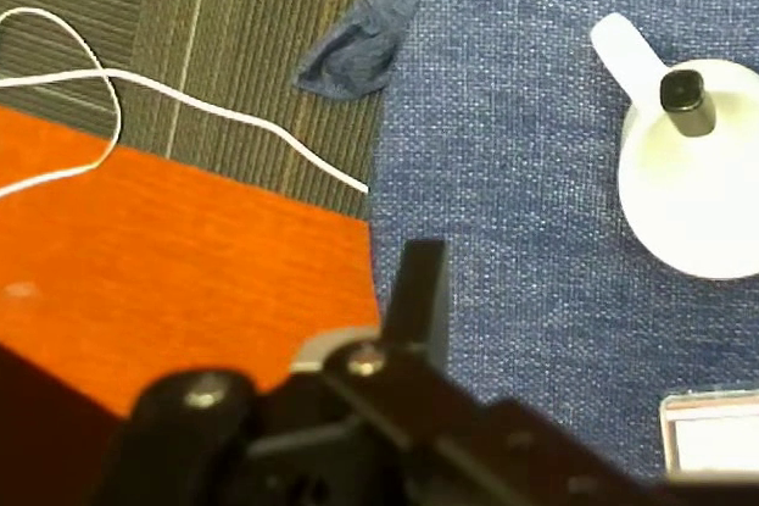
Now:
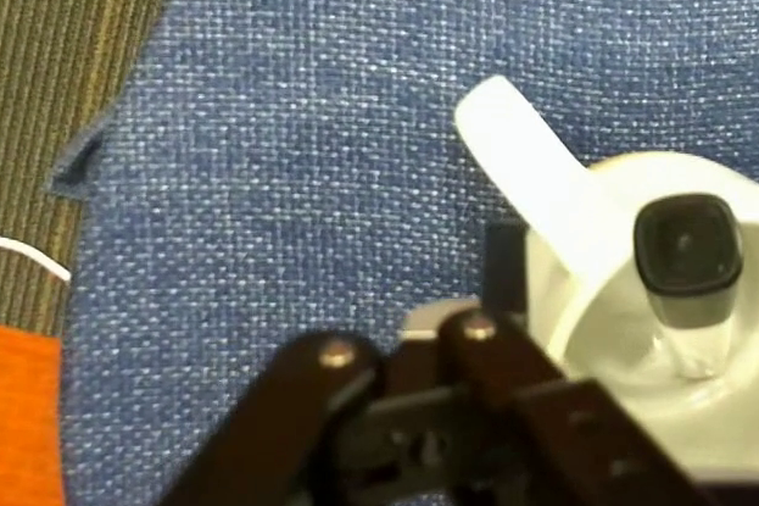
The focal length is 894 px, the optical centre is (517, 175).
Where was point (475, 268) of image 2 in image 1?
[603, 125]
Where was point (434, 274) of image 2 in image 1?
[579, 127]
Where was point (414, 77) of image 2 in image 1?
[574, 10]
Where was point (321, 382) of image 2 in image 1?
on the gripper
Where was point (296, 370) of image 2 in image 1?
on the gripper
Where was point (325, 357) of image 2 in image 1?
on the gripper
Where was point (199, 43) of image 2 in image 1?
out of view
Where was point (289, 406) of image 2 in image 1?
on the gripper
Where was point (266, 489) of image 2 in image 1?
on the gripper
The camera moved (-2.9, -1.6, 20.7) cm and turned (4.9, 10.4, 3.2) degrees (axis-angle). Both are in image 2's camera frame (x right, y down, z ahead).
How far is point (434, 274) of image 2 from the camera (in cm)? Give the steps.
Same point in image 1: (579, 127)
Lens distortion: small
Without the rotation = (579, 127) rotated by (-4.9, -10.4, -3.2) degrees = (416, 205)
Disparity in y = 205 - 274 = -69 px
Pixels from centre = 205 - 175 = 30 px
Depth = (focal length * move down - pixels from centre * move ahead) / disparity = (894 * (-1.6) - 30 * 20.7) / (-69) = (-1430.4 - 621) / (-69) = -2051.4 / (-69) = 29.7 cm
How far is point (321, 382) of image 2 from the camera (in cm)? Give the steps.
Same point in image 1: it moves with the camera, so can't triangulate
Depth ~ 10.9 cm
